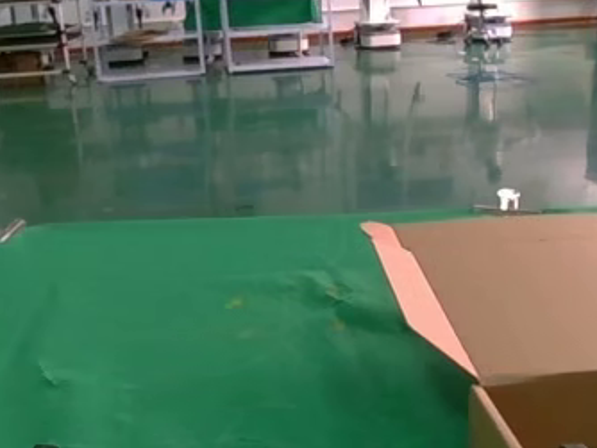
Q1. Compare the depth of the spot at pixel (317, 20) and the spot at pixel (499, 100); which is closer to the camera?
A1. The spot at pixel (499, 100) is closer.

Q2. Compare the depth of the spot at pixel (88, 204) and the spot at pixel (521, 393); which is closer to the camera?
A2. The spot at pixel (521, 393) is closer.

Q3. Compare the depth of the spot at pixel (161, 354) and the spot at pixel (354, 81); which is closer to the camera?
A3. The spot at pixel (161, 354) is closer.

